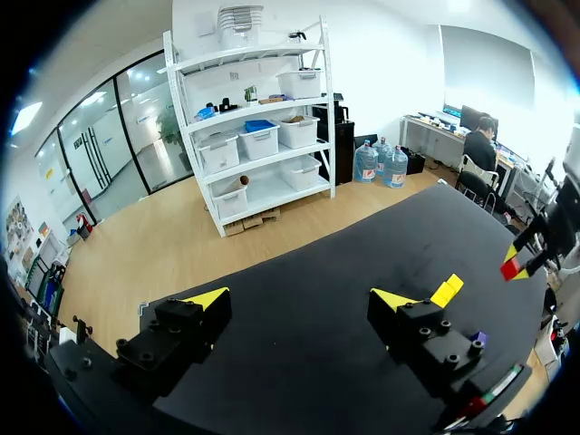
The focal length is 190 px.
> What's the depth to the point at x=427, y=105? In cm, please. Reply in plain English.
The point at x=427, y=105 appears at a camera distance of 196.2 cm.
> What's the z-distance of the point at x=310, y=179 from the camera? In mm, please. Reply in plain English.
Seen from the camera, the point at x=310, y=179 lies at a depth of 1660 mm.
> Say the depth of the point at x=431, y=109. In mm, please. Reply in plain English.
The distance between the lens and the point at x=431, y=109 is 1952 mm.
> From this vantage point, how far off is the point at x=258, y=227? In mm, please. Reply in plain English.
The point at x=258, y=227 is at a depth of 1591 mm.
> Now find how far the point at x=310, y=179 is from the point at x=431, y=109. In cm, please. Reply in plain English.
The distance from the point at x=431, y=109 to the point at x=310, y=179 is 230.4 cm.
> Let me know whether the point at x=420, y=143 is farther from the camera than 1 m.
Yes.
